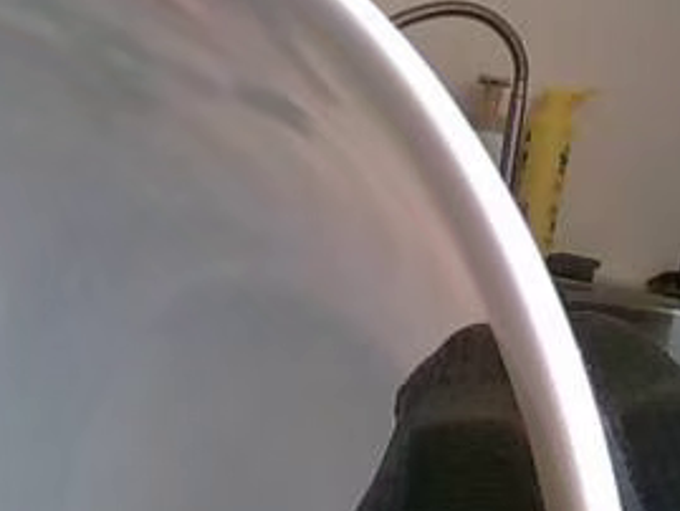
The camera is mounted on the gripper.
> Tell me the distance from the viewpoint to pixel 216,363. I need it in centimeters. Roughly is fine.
Close to 13 centimeters.
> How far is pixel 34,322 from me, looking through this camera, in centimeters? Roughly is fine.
Looks like 14 centimeters.
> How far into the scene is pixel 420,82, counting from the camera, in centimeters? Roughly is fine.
Approximately 7 centimeters.
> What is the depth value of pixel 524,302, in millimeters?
About 63 millimeters.
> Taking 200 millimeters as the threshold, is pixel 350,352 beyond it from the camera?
No
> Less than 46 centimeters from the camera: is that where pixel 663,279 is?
No
